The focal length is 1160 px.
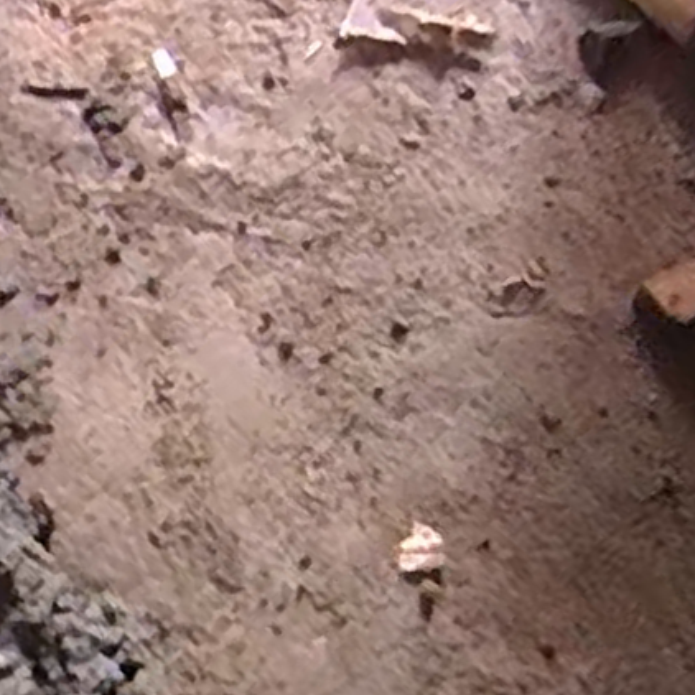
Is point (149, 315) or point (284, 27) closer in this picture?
point (149, 315)

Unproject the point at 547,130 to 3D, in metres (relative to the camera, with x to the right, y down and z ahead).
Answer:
(0.112, -0.121, 0.655)

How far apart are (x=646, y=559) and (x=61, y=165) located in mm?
371

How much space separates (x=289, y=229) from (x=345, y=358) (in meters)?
0.080

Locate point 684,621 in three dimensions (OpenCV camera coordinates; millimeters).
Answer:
(163, 132, 556)

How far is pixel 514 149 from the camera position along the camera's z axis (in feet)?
2.135

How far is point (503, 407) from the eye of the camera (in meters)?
0.598

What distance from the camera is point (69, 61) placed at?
25.95 inches

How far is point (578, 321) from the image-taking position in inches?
24.16

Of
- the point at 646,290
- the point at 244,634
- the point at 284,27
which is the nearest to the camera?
the point at 244,634

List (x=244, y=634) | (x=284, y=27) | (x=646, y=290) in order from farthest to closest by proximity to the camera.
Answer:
(x=284, y=27), (x=646, y=290), (x=244, y=634)

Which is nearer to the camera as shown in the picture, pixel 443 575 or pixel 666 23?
pixel 443 575

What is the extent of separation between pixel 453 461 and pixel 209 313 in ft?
0.490

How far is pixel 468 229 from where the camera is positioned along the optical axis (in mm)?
633

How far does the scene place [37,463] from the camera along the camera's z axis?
1.882ft

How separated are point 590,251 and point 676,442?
0.376 ft

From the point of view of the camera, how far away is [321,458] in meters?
0.587

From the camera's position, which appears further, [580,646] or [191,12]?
[191,12]

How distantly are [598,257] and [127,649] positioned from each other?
316 mm

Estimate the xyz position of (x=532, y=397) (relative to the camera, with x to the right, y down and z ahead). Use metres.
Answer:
(0.096, 0.026, 0.598)

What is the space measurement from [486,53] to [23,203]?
27.4 cm

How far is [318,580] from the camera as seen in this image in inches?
22.19

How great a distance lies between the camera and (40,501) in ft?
1.814
